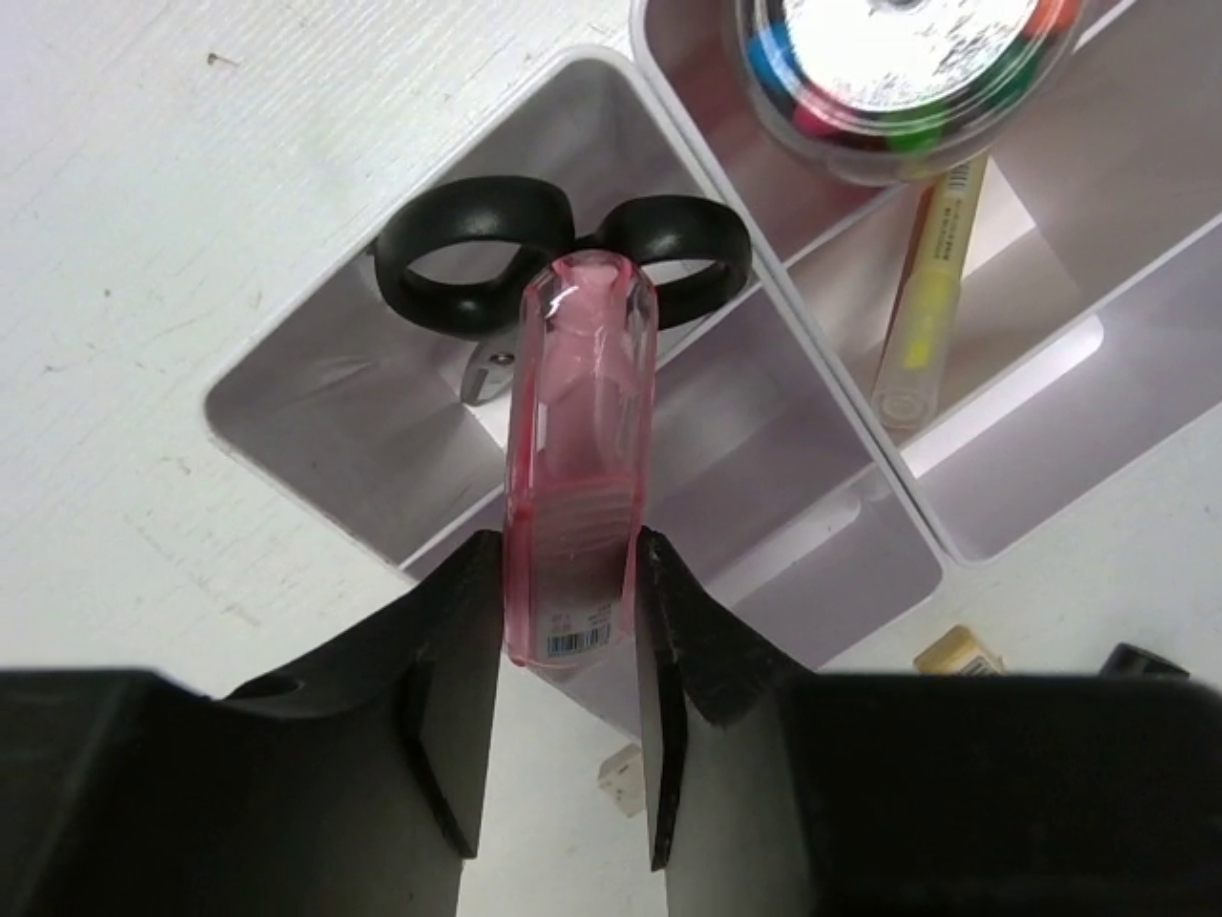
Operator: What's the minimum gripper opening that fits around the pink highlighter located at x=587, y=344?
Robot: 2.5 centimetres
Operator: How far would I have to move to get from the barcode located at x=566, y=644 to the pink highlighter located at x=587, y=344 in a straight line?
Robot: 5.9 centimetres
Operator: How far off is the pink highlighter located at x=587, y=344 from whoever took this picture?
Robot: 12.3 centimetres
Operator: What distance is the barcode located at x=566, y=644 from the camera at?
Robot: 14.5 centimetres
